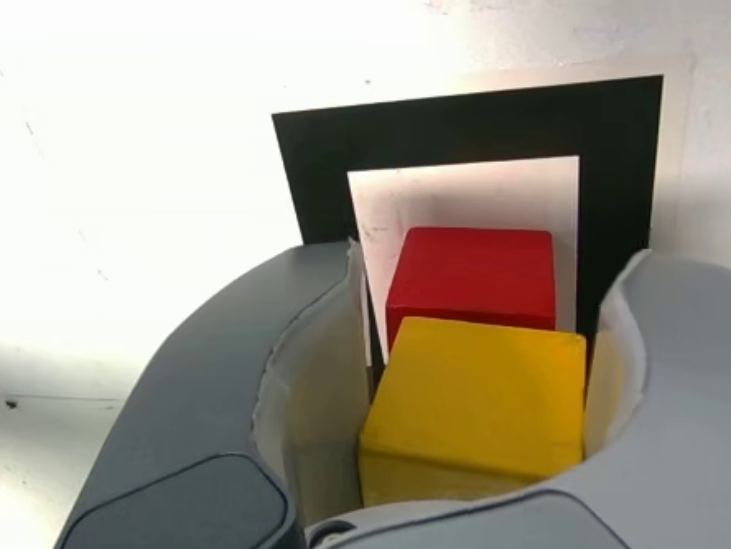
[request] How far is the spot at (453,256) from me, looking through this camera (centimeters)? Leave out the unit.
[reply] 17.0
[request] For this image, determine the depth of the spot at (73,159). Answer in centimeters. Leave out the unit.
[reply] 19.8
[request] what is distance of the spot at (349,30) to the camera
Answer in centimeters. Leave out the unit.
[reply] 15.9
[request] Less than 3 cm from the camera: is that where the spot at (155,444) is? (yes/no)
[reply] no
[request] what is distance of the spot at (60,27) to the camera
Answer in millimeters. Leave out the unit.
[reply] 175
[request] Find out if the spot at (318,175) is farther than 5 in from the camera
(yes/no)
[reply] yes
